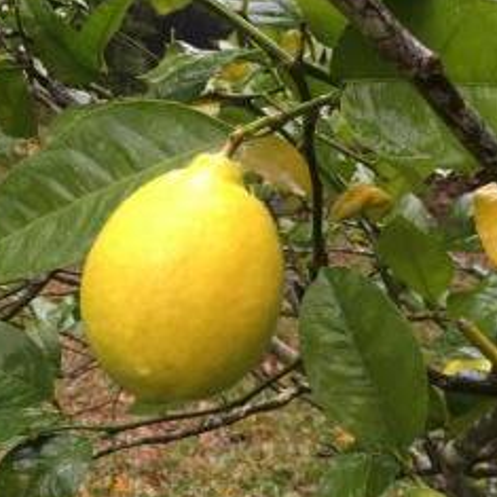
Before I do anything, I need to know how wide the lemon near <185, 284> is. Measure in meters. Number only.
0.064

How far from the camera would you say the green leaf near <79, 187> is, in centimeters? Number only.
53.4

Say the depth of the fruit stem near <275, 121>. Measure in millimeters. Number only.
515

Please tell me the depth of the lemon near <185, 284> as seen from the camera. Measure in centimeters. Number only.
49.8

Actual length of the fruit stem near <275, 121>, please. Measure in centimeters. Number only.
4.3

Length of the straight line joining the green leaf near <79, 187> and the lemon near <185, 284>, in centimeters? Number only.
5.9

